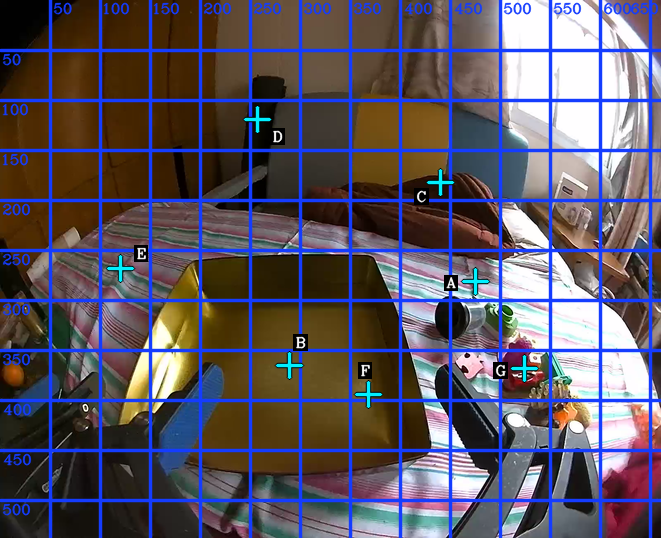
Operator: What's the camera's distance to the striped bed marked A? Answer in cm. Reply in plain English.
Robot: The camera's distance to the striped bed marked A comes out to 43 centimetres.
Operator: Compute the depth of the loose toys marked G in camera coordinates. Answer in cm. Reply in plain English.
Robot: The depth of the loose toys marked G is 27 centimetres.
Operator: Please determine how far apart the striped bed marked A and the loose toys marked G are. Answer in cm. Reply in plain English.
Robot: Measured point to point, the striped bed marked A and the loose toys marked G are 20 centimetres apart.
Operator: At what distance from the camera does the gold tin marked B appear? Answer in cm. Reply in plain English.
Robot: The camera sees the gold tin marked B at a depth of 28 centimetres.
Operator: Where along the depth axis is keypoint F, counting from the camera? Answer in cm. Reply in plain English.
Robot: From where the picture was taken, keypoint F is about 26 centimetres away.
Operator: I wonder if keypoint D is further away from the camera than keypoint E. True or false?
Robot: True
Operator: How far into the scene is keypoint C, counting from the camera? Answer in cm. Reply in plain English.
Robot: In this image, the depth of keypoint C is roughly 62 centimetres.
